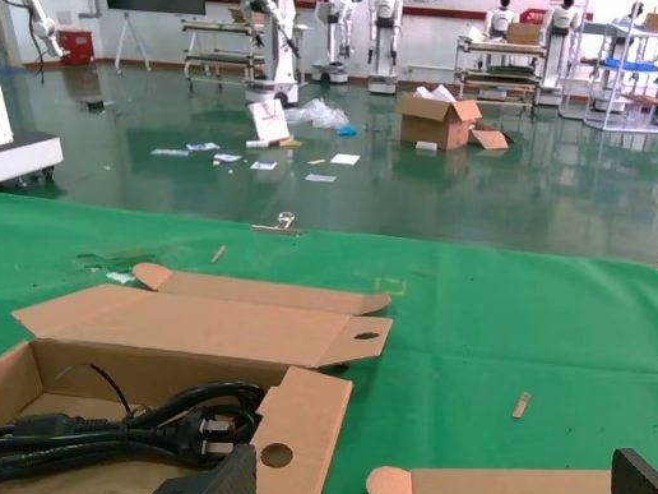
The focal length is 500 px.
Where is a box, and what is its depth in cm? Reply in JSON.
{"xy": [436, 121], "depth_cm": 405.6}
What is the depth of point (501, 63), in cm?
570.0
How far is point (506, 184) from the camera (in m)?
3.527
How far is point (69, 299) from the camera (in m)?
0.481
